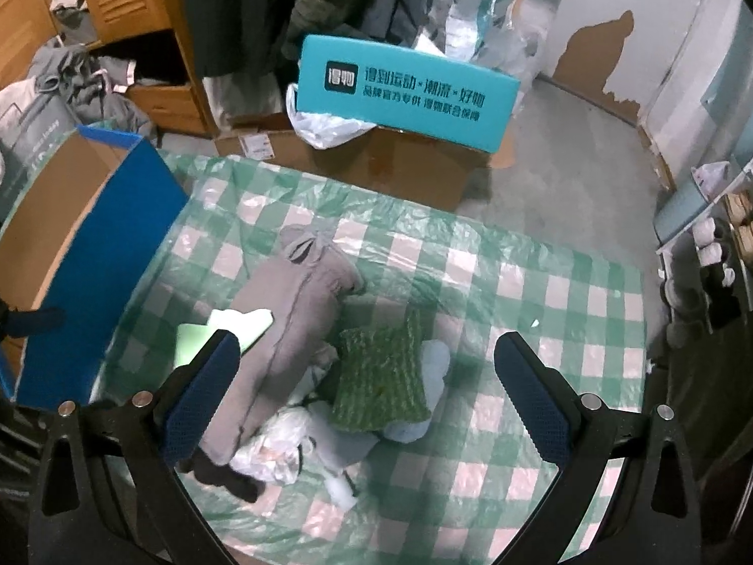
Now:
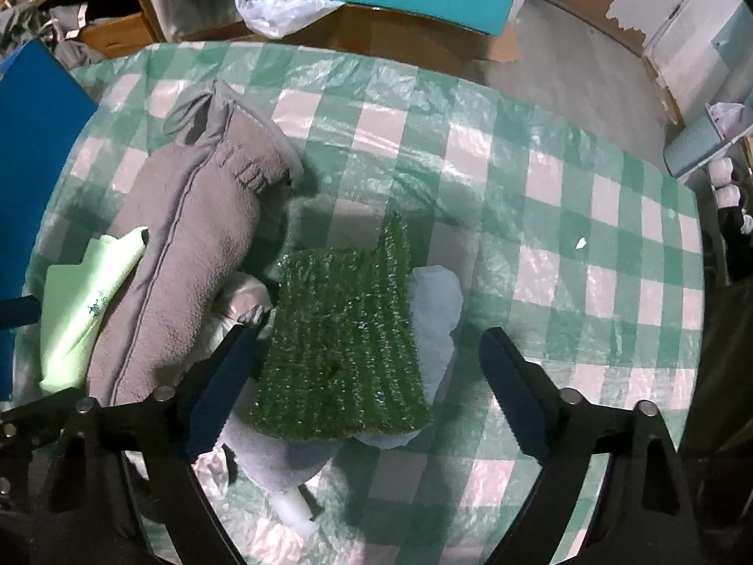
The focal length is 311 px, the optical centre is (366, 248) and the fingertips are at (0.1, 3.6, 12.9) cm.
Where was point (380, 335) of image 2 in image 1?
[405, 375]
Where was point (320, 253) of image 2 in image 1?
[367, 330]
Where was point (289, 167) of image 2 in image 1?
[355, 282]
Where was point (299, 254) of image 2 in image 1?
[354, 330]
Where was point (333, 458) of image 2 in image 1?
[368, 454]
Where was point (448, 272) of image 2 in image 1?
[443, 343]
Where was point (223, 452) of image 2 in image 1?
[297, 450]
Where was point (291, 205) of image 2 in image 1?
[348, 299]
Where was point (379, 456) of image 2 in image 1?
[398, 455]
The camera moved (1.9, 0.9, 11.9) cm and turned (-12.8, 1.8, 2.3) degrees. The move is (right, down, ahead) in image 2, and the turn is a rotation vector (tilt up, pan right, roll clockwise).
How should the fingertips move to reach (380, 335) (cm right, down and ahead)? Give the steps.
Same point in image 1: (405, 375)
Lens distortion: too large to triangulate
Depth by eye ~ 11.7 cm
Right of the camera = (x - centre x) * depth / focal length = (380 - 366) * 11.7 / 311 = 0.5 cm
Down from the camera = (y - centre y) * depth / focal length = (335 - 248) * 11.7 / 311 = 3.3 cm
Offset = (right, down, depth) - fingertips = (0.5, 3.3, 11.7) - (0.1, 3.6, 12.9) = (0.4, -0.3, -1.2) cm
Between the fingers? yes
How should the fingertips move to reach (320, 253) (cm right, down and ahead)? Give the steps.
Same point in image 1: (367, 330)
Lens distortion: small
Corrected for the turn = (367, 330) rotated by (12.8, -1.8, -2.3) degrees = (359, 259)
Parallax in x = 359 - 320 = 39 px
Pixels from centre = 359 - 366 = -7 px
Depth = (focal length * move right - pixels from centre * move ahead) / parallax = (311 * 1.9 - (-7) * 11.9) / 39 = (590.9 - (-83.3)) / 39 = 674.2 / 39 = 17.3 cm
Right of the camera = (x - centre x) * depth / focal length = (320 - 366) * 17.3 / 311 = -2.6 cm
Down from the camera = (y - centre y) * depth / focal length = (253 - 248) * 17.3 / 311 = 0.3 cm
Offset = (right, down, depth) - fingertips = (-2.6, 0.3, 17.3) - (0.1, 3.6, 12.9) = (-2.7, -3.3, 4.4) cm
Between the fingers? no
